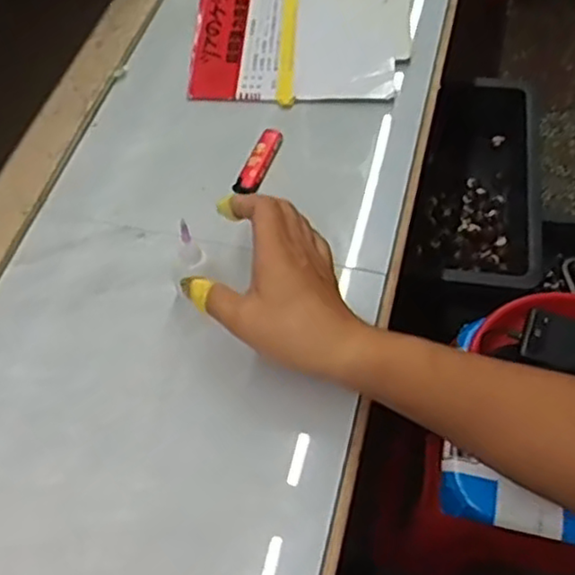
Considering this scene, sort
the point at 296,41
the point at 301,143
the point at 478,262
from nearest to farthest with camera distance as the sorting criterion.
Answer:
1. the point at 301,143
2. the point at 296,41
3. the point at 478,262

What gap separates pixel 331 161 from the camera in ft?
2.127

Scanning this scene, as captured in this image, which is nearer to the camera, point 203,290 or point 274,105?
point 203,290

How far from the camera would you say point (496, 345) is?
841mm

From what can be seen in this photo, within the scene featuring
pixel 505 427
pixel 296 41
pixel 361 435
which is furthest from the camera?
pixel 296 41

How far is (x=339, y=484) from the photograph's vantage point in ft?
1.626

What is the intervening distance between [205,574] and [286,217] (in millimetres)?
252

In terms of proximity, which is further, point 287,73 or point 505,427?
point 287,73

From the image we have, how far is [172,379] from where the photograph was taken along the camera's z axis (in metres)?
0.533

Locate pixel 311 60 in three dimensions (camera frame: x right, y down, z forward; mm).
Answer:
(25, -232, 733)

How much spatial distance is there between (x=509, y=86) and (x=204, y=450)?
857 mm

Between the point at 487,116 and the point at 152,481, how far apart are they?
892 millimetres

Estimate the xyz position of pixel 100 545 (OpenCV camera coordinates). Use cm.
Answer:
(-12.5, 17.3, 47.6)

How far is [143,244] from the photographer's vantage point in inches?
24.03

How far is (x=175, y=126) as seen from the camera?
68.8 centimetres

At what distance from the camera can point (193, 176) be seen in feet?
2.140

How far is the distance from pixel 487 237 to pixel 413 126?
453mm

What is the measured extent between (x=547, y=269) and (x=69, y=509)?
1.115 m

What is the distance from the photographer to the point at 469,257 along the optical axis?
1058 mm

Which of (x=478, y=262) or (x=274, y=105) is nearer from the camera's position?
(x=274, y=105)

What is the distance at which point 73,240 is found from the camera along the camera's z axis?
2.015 ft

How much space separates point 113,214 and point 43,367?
154mm

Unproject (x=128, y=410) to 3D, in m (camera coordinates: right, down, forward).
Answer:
(-0.117, 0.090, 0.525)
